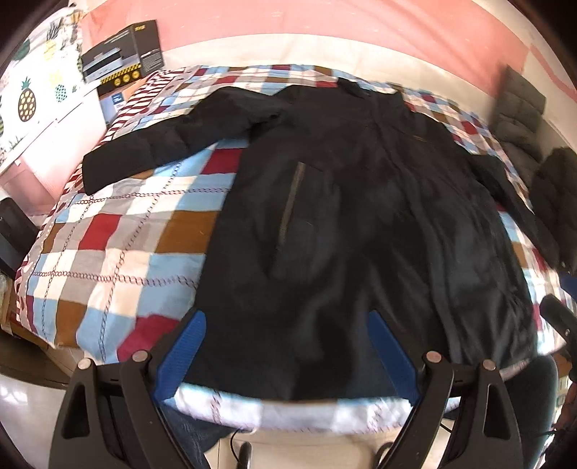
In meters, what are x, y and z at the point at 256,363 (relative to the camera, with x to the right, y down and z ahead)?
(-0.020, 0.080, 0.138)

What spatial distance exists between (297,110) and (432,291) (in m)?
0.332

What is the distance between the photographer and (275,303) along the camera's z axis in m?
0.166

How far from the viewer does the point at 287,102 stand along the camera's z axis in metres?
0.330

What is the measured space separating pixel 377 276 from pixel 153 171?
0.351 meters

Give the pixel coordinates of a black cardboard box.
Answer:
[123,54]

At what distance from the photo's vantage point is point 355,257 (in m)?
0.195

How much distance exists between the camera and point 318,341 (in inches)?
5.91

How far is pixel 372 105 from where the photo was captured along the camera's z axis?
37.6cm

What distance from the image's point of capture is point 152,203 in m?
0.261

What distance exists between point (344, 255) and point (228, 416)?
17.1 centimetres

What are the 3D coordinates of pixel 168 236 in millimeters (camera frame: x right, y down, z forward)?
(-136, -13, 233)

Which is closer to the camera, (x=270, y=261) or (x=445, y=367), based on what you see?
(x=445, y=367)

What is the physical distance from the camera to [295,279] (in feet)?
0.590

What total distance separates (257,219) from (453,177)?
0.321 m

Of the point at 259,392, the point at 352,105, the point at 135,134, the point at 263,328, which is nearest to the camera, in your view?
the point at 259,392

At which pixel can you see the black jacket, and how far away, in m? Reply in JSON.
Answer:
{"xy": [343, 224], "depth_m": 0.216}

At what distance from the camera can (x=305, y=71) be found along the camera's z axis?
534mm

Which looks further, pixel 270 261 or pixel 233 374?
pixel 270 261
